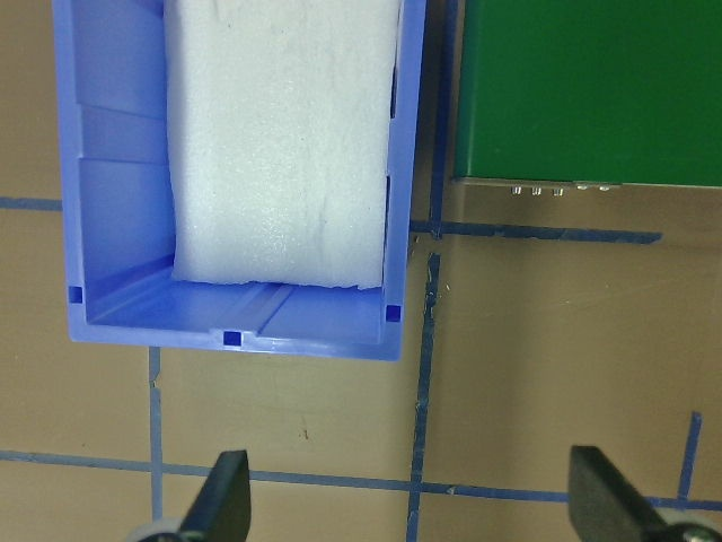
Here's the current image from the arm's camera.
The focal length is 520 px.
The point at (504, 103) lies at roughly 0.344 meters from the camera.
Measured from the camera, the point at (310, 519) is 0.488 meters away.
For the point at (188, 140) versus the point at (525, 495), the deeper object is the point at (525, 495).
Relative to the camera, the point at (42, 440) sits at a depth of 0.485 meters.
